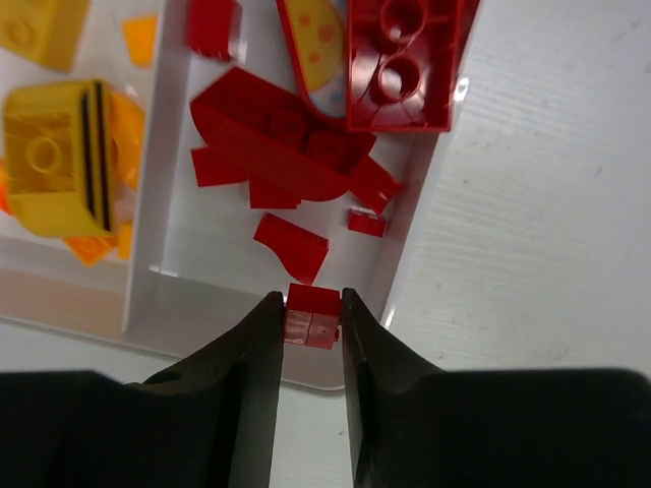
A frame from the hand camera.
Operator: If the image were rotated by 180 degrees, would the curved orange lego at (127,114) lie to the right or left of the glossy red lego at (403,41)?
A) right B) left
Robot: A
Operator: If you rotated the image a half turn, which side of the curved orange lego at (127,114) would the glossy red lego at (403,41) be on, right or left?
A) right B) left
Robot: B
